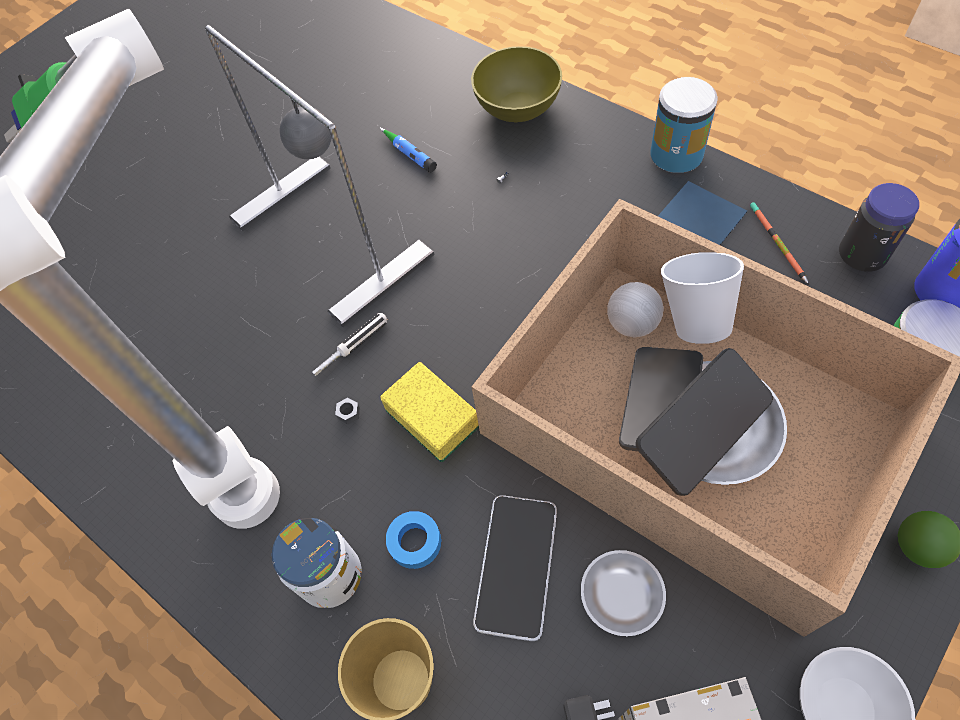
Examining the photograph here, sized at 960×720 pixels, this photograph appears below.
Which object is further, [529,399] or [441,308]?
[441,308]

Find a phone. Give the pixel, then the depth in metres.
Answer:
[704, 422], 0.780 metres

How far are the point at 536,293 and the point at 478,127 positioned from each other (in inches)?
12.37

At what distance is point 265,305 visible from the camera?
1014 mm

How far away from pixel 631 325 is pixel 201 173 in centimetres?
68.6

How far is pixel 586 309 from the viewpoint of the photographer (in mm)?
969

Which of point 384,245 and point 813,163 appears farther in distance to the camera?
point 813,163

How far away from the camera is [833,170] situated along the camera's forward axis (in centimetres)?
210.1

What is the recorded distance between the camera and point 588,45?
7.956 feet

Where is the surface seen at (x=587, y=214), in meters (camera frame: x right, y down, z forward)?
(0.148, -0.200, 1.048)

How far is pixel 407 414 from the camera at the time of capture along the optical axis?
87.5cm

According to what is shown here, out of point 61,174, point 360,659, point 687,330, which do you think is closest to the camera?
point 61,174

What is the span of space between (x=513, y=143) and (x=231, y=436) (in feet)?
1.993

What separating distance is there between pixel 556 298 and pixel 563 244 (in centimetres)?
19.4

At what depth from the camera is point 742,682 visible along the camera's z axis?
1.968 ft

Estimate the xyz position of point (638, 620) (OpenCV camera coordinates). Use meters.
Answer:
(0.162, 0.265, 0.777)

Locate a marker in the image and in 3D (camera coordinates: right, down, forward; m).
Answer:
(411, 151), at (-0.100, -0.303, 1.108)

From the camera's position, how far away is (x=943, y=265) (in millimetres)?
879

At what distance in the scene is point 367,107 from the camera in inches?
46.62
